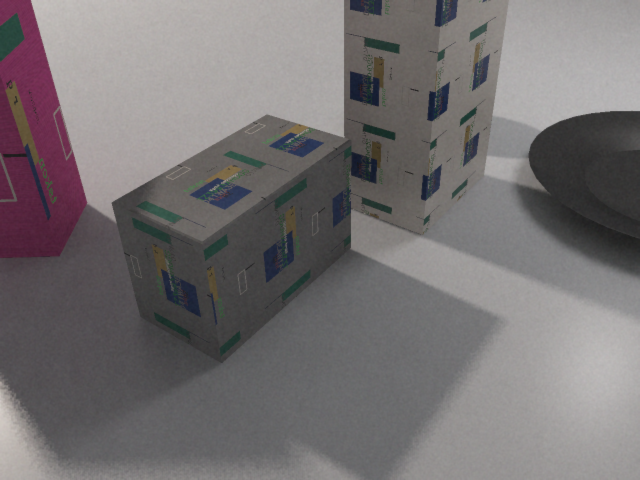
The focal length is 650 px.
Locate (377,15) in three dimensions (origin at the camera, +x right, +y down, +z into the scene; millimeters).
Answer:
(32, -125, 362)

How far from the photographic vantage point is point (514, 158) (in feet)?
1.647

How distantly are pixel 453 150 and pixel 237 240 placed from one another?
17.4 centimetres

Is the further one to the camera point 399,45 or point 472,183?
point 472,183

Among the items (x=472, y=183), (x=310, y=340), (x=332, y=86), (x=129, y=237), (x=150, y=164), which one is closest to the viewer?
(x=129, y=237)

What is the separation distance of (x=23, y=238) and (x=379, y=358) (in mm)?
235

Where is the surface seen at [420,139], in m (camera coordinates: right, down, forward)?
(0.060, -0.060, 0.385)

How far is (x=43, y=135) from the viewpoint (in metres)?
0.393

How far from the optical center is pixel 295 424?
30.2 centimetres

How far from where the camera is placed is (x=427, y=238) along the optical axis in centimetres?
41.9

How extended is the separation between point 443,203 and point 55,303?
250 mm

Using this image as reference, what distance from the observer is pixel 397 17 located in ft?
1.164

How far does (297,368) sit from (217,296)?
0.188 ft

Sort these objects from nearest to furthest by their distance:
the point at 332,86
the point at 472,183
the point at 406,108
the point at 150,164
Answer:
the point at 406,108
the point at 472,183
the point at 150,164
the point at 332,86

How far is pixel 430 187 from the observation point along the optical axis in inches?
15.95

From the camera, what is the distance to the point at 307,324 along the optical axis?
35.7 cm

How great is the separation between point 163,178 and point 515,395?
207 millimetres

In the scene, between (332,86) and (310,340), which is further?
(332,86)

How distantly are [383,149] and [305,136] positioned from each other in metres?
0.060

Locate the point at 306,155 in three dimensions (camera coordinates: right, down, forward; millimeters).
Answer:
(-7, -46, 352)

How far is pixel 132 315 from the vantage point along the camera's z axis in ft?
1.202

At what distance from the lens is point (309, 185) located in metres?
0.346
